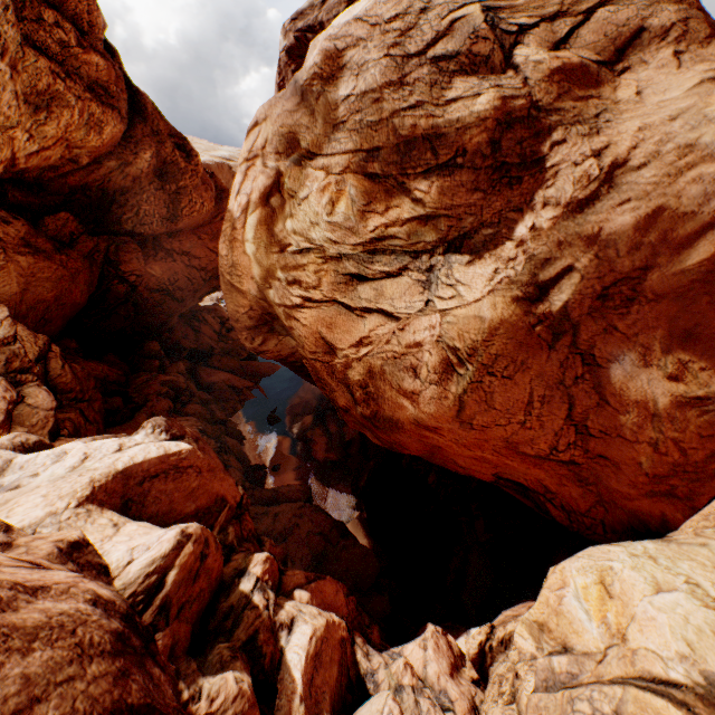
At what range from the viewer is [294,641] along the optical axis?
9.25 meters

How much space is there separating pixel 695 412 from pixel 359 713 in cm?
1269

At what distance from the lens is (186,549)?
791cm

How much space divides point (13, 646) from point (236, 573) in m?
8.02

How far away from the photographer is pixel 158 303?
110 feet

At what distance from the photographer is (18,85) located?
728 inches

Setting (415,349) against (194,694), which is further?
(415,349)

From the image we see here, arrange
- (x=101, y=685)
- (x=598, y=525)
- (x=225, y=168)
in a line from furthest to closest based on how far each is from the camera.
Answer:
(x=225, y=168) → (x=598, y=525) → (x=101, y=685)

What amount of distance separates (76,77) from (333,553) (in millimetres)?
30538

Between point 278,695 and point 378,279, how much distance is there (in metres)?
12.8

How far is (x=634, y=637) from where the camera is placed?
708 cm

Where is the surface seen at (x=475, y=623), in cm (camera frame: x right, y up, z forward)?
(717, -1620, 2173)

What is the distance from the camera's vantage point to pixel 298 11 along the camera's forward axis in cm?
3397

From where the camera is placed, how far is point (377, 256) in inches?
579

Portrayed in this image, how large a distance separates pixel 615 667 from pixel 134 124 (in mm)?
35667

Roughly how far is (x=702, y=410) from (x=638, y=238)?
219 inches

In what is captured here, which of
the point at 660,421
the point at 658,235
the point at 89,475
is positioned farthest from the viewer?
the point at 660,421

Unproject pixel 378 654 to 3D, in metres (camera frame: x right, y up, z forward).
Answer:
(0.65, -9.35, 11.27)

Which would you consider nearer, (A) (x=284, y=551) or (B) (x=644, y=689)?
(B) (x=644, y=689)

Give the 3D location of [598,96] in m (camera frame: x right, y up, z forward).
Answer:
(8.55, 9.27, 12.70)

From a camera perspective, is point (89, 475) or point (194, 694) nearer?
point (194, 694)

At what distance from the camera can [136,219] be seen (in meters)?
27.8

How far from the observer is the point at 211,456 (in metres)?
12.1
